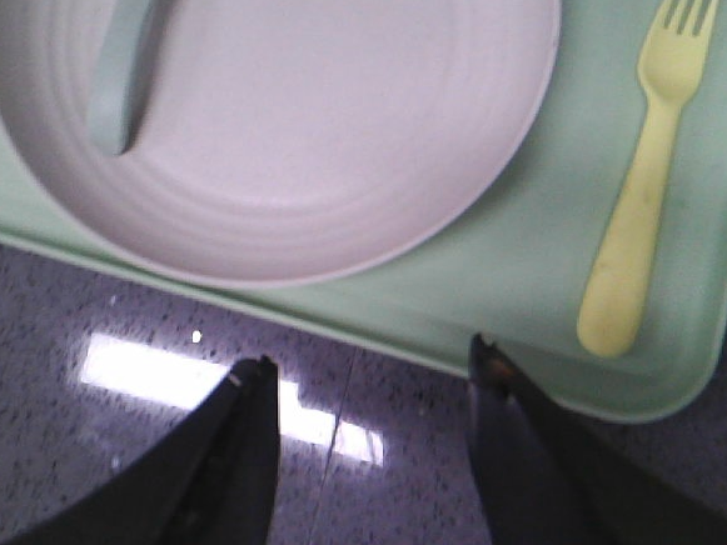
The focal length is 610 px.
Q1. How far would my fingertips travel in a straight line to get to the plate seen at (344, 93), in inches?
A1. 6.8 inches.

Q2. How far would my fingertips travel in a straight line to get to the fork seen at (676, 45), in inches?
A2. 8.5 inches.

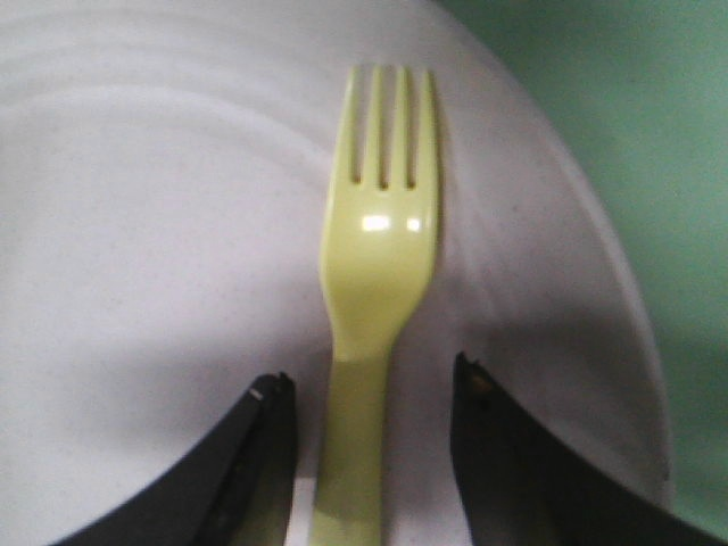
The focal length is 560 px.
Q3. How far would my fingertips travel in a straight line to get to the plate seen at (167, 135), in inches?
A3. 3.0 inches.

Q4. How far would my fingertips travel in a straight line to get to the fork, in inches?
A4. 1.5 inches.

